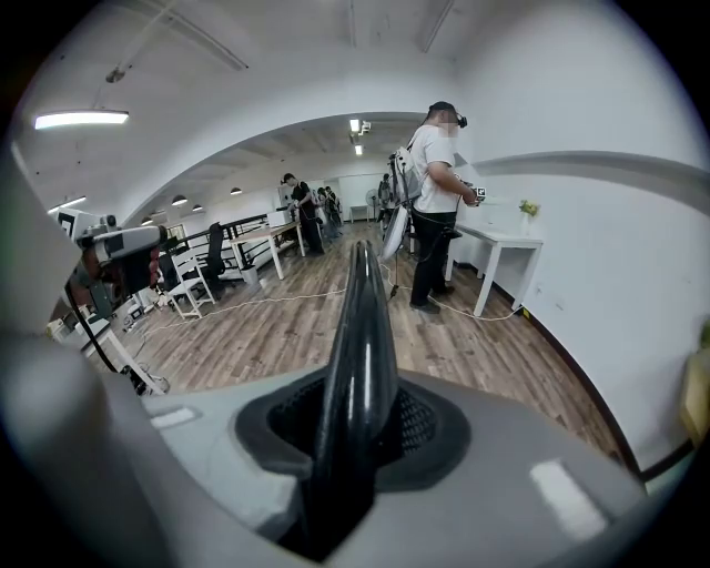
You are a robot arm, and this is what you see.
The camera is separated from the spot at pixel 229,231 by 237.8 cm.
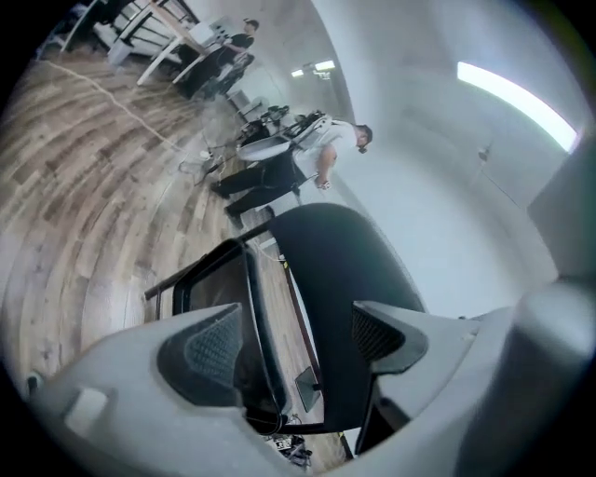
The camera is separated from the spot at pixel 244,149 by 109.7 cm.
